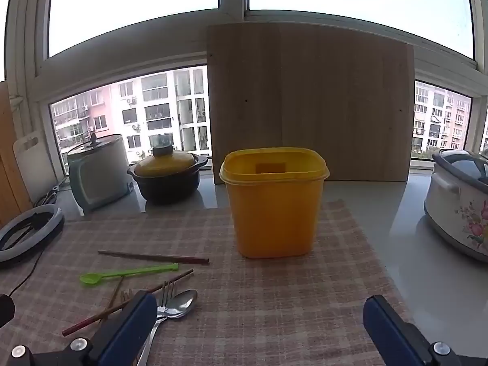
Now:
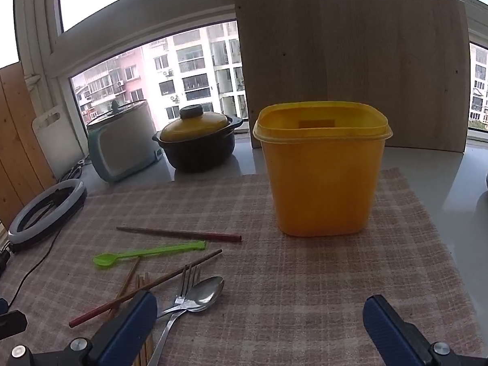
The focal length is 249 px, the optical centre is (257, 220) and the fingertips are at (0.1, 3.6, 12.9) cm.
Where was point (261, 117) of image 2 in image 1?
[226, 161]
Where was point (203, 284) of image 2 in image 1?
[180, 296]
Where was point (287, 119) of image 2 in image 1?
[247, 162]
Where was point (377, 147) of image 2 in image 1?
[317, 186]
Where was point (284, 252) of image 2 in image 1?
[244, 271]
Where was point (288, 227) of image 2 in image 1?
[247, 251]
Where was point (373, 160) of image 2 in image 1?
[314, 197]
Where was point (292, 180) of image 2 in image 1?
[250, 213]
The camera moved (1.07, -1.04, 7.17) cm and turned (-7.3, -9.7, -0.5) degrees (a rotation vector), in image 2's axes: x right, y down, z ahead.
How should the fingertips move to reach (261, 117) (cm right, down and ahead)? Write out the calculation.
Match in image 1: (226, 161)
Lens distortion: too large to triangulate
Depth: about 27.0 cm
Right of the camera: about 0.4 cm
Down from the camera: about -11.9 cm
Offset = (right, down, depth) - fingertips = (0.4, -11.9, 27.0) - (0.1, 3.6, 12.9) = (0.3, -15.5, 14.1) cm
Would the fingertips close on that exact spot? no
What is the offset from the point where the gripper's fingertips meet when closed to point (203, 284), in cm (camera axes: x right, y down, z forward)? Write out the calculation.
Match in image 1: (180, 296)
Lens distortion: too large to triangulate
Depth: about 25.8 cm
Right of the camera: about -5.9 cm
Down from the camera: about 6.9 cm
Offset = (right, down, depth) - fingertips = (-5.9, 6.9, 25.8) - (0.1, 3.6, 12.9) = (-6.0, 3.3, 12.9) cm
Would the fingertips close on that exact spot? no
